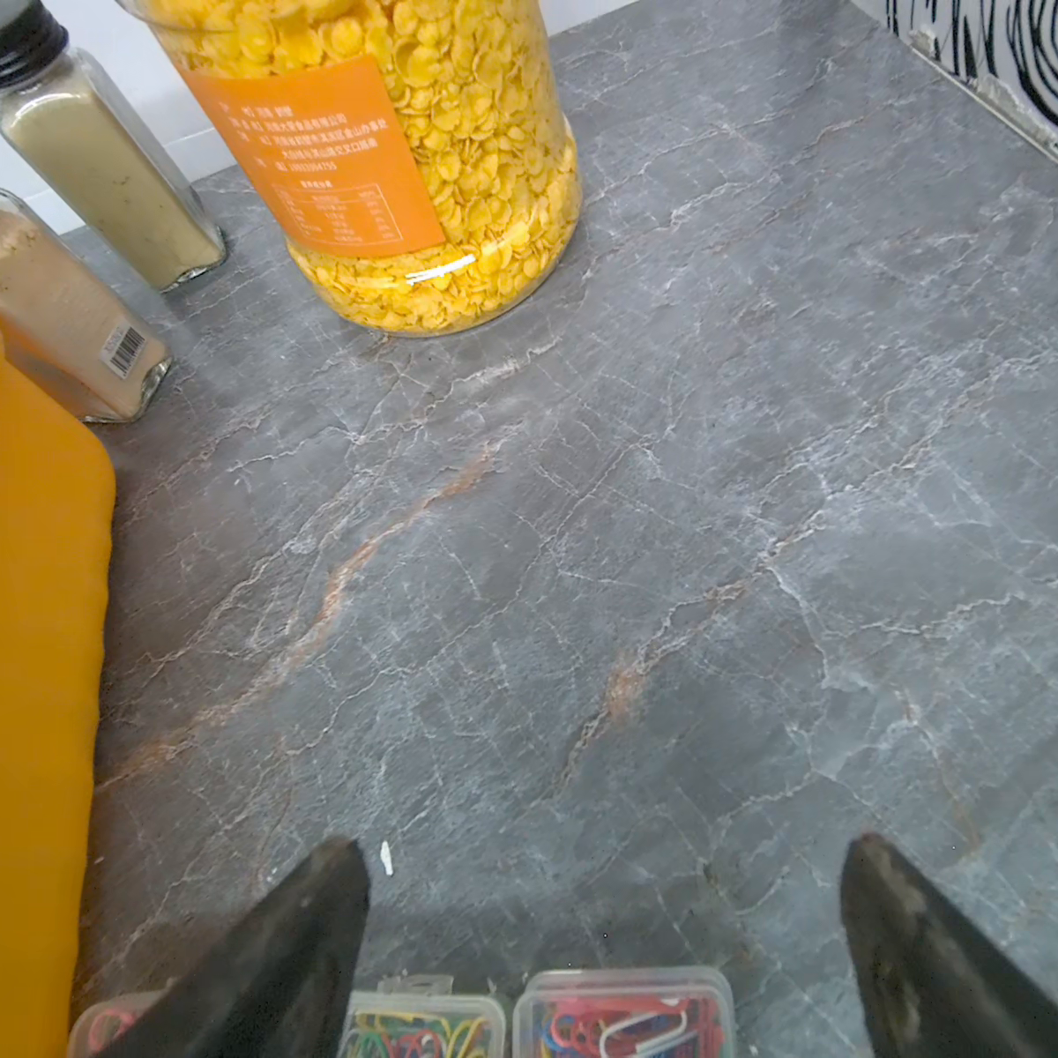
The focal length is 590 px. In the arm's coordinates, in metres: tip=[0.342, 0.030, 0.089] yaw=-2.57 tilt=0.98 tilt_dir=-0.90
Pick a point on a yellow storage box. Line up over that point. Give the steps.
Yellow storage box: pixel (2, 640)
Going straight down, the gripper lands at: (647, 875)
Offset right in the image ~ -0.179 m
Offset up in the image ~ 0.052 m
Image right, in the arm's axes = (cos(yaw), sin(yaw)) = (cos(-2.57), sin(-2.57)) = (-0.841, -0.541)
Image up, in the arm's axes = (-sin(yaw), cos(yaw)) = (0.541, -0.841)
Move = offset right * image right + offset up * image up = -0.179 * (-0.841, -0.541) + 0.052 * (0.541, -0.841) = (0.179, 0.053) m
Goal = tip + move = (0.342, 0.030) + (0.179, 0.053) = (0.521, 0.083) m
Length of the move = sqrt(0.179**2 + 0.053**2) = 0.187 m
Already lined up (within 0.02 m)? 0.187 >= 0.02, so no
